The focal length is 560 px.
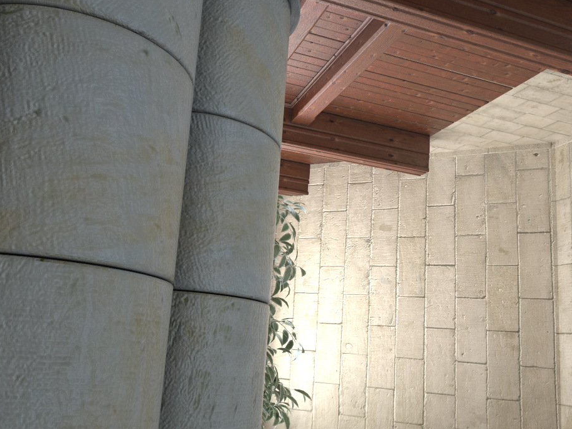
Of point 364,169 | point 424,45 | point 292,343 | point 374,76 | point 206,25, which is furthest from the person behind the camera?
point 364,169

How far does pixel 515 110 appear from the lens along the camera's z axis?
524 cm

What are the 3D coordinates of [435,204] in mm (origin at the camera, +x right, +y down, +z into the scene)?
(1672, -113, 6240)

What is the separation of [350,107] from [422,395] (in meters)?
3.07

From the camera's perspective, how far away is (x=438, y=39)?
4.20 metres

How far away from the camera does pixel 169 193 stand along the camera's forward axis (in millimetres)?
577

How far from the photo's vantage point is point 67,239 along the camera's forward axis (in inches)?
19.0

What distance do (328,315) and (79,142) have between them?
6093 mm

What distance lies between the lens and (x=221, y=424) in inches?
25.9

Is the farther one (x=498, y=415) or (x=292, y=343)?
(x=498, y=415)

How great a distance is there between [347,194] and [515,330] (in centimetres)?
241

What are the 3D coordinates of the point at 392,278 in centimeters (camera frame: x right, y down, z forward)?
(120, 72, 622)

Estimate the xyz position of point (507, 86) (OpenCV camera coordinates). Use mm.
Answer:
(1885, -1086, 4812)

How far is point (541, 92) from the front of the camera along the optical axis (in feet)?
16.0

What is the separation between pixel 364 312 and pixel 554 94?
2.92 meters

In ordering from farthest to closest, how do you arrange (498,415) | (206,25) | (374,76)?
(498,415) → (374,76) → (206,25)

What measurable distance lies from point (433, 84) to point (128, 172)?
4671 millimetres

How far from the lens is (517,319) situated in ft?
18.3

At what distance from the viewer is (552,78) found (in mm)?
4633

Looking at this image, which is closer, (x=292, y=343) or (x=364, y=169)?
(x=292, y=343)

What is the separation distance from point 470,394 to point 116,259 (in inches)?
227

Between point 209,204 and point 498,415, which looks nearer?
point 209,204

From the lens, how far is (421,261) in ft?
20.1
